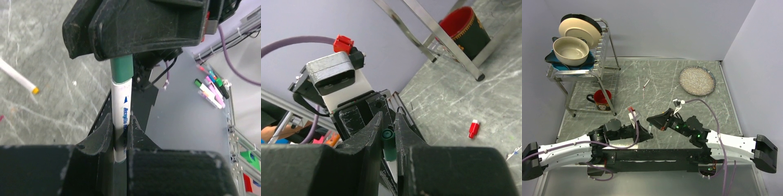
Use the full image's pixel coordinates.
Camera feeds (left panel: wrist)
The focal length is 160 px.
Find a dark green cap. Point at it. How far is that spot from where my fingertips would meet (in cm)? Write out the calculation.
Where the fingertips would meet: at (123, 118), depth ≈ 14.9 cm
Dark green cap: at (122, 67), depth ≈ 7.9 cm
Ahead = object depth − fingertip depth = 7.9 − 14.9 = -7.0 cm
Right of the fingertips ≈ 0.2 cm
Down from the fingertips ≈ -3.3 cm
Distance = √(ahead² + right² + down²) = √((-7.0)² + 0.2² + (-3.3)²) = 7.7 cm
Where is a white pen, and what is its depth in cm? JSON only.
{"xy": [121, 110], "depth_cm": 10.2}
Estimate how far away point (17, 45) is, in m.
0.287
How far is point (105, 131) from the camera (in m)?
0.100
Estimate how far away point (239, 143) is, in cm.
65.1
